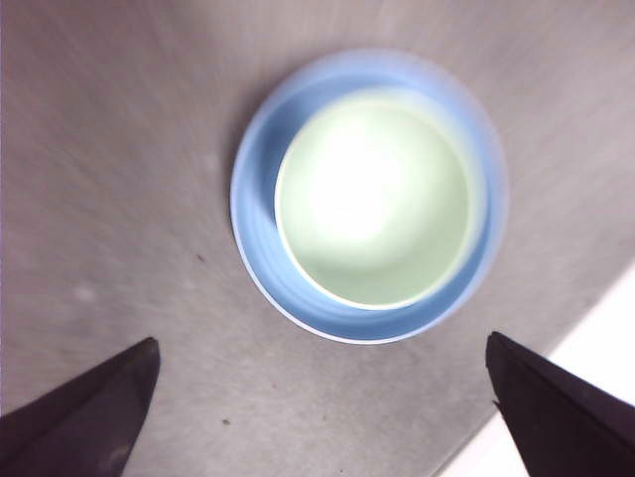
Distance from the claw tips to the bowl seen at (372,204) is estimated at 23 centimetres.
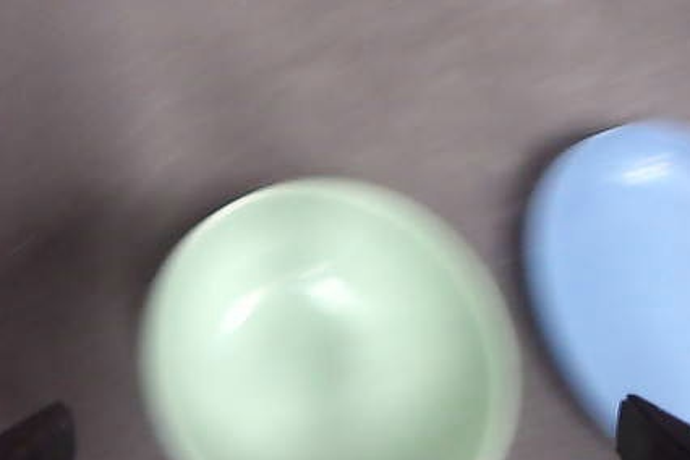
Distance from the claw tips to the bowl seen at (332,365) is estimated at 20 centimetres.
